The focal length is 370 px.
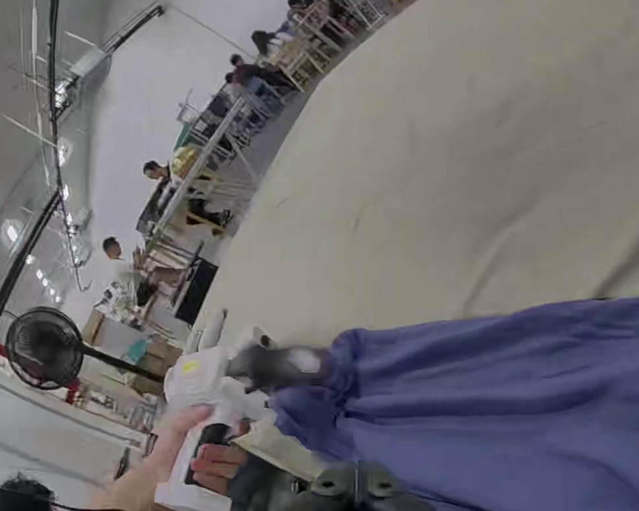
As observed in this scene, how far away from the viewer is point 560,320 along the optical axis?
21.7 centimetres

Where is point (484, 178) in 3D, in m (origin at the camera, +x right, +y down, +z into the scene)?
(0.181, -0.090, 0.384)

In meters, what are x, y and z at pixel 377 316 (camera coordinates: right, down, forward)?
(0.066, 0.069, 0.418)

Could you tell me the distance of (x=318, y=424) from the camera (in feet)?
1.126

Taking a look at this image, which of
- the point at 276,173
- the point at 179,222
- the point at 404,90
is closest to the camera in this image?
the point at 404,90

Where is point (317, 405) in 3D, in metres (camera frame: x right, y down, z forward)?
(-0.003, 0.148, 0.348)

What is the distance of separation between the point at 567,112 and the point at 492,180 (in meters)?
0.116

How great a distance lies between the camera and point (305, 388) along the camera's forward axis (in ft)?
1.169

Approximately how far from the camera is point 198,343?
971 millimetres

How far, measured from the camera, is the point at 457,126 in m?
0.485

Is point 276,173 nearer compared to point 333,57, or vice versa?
point 276,173

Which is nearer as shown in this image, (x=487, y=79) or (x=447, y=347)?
(x=447, y=347)

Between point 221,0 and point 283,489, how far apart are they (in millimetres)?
8753

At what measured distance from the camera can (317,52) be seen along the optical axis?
5184 millimetres

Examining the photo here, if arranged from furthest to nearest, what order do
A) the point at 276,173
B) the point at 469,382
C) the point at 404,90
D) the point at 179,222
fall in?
the point at 179,222 > the point at 276,173 > the point at 404,90 > the point at 469,382

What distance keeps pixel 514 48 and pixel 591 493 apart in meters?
0.579

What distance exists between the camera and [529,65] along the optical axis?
417 millimetres

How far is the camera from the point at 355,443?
0.309 meters

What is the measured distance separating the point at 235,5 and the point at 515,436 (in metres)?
8.871

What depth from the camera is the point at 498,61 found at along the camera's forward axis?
483 mm

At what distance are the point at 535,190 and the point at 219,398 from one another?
389mm

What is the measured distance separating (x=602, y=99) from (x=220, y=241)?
15.382 ft

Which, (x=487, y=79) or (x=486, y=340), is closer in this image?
(x=486, y=340)
